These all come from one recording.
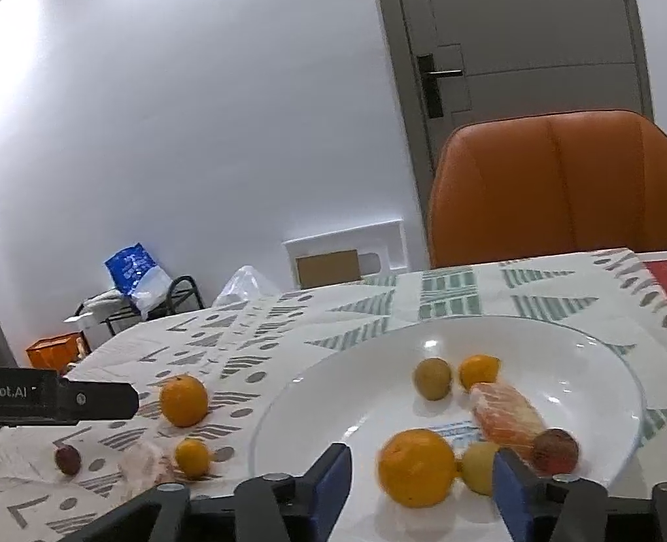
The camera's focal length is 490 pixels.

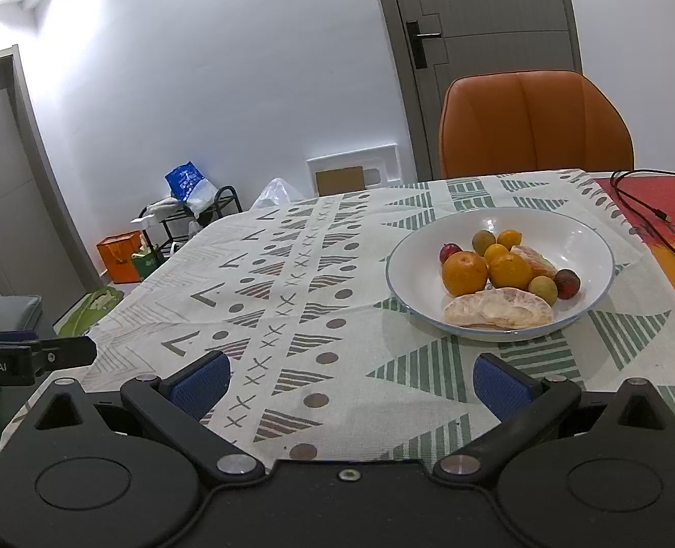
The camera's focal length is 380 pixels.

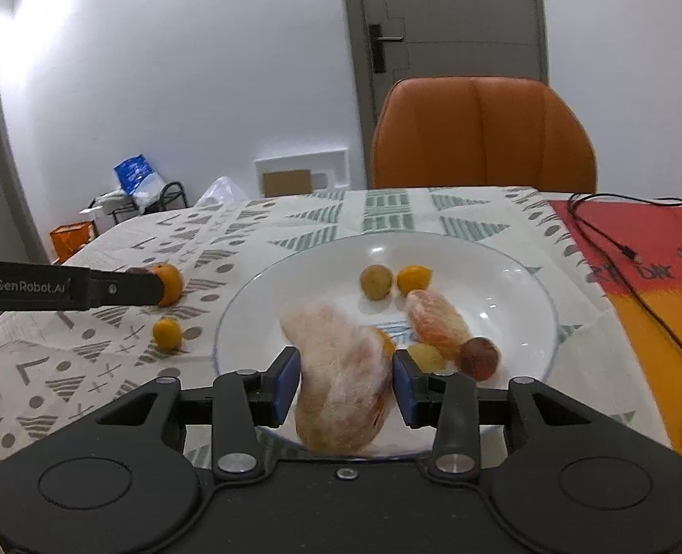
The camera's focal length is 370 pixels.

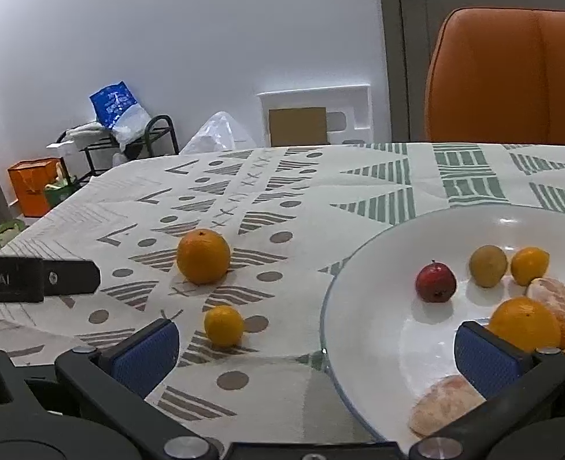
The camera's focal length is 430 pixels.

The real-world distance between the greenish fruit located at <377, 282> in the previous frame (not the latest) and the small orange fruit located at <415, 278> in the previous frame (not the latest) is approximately 0.029 m.
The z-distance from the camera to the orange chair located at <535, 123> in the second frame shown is 0.754 m.
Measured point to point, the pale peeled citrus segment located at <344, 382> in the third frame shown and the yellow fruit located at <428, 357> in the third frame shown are 0.086 m apart.
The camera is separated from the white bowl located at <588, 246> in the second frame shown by 0.298 m.
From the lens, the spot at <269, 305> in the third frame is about 0.262 m away.
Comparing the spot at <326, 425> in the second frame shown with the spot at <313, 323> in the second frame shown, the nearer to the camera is the spot at <326, 425> in the second frame shown.
